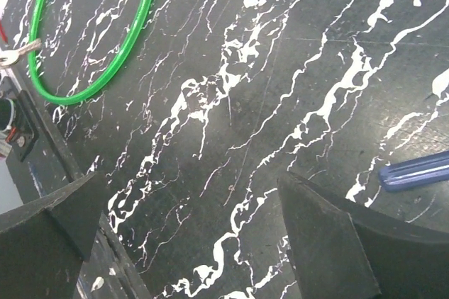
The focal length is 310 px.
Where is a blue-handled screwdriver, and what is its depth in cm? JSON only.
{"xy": [437, 166], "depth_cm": 20.1}
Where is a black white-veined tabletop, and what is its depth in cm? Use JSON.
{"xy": [291, 71], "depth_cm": 27.8}
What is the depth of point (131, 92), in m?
0.40
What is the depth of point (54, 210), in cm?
9.9
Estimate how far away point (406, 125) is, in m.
0.22
